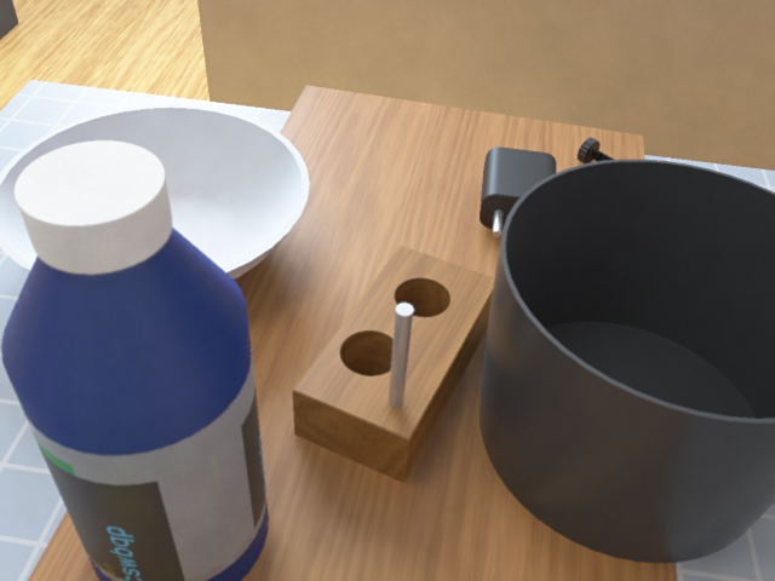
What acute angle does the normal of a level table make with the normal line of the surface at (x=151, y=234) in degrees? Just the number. 90
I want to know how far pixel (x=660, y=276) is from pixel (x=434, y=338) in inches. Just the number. 4
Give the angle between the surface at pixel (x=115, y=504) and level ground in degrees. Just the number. 90
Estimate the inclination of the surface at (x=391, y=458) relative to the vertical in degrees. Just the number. 0
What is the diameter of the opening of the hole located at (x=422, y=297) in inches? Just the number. 1
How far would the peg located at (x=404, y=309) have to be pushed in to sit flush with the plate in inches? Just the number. 2
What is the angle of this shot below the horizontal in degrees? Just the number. 44
